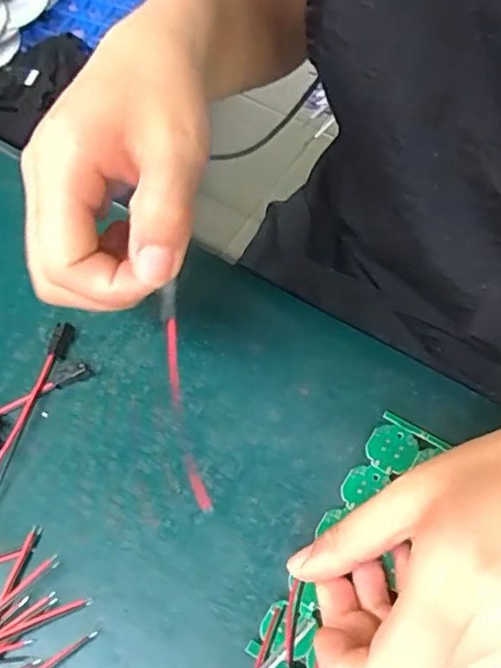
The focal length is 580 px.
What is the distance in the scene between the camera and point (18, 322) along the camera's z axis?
0.314 meters

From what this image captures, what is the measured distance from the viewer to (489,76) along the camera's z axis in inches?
9.26

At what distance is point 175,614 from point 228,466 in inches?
2.70

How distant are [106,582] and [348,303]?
25.0 cm

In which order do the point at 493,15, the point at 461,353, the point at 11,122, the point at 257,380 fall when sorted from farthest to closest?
1. the point at 11,122
2. the point at 461,353
3. the point at 257,380
4. the point at 493,15

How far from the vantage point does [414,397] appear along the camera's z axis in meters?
0.276

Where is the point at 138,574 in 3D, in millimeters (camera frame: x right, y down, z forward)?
(-49, 106, 248)

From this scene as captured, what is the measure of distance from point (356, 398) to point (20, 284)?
0.189 m

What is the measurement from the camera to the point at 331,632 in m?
0.184

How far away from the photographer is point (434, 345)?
384 millimetres

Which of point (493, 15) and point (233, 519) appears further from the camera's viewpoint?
point (233, 519)

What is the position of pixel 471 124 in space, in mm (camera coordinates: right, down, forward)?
(93, -86, 256)

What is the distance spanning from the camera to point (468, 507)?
0.182 meters

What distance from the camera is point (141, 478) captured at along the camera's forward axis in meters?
0.268

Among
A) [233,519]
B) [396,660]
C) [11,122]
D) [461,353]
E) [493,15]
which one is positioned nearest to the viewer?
[396,660]

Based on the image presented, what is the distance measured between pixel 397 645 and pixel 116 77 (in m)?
0.213

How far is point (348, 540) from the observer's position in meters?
0.213

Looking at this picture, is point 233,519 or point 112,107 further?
point 233,519

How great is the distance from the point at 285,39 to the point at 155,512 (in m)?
0.272

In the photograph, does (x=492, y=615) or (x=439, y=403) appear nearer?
(x=492, y=615)

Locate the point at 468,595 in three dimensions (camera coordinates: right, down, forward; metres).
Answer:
(0.065, 0.078, 0.163)

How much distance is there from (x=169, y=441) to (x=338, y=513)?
8.6 centimetres

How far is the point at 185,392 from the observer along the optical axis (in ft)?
0.937
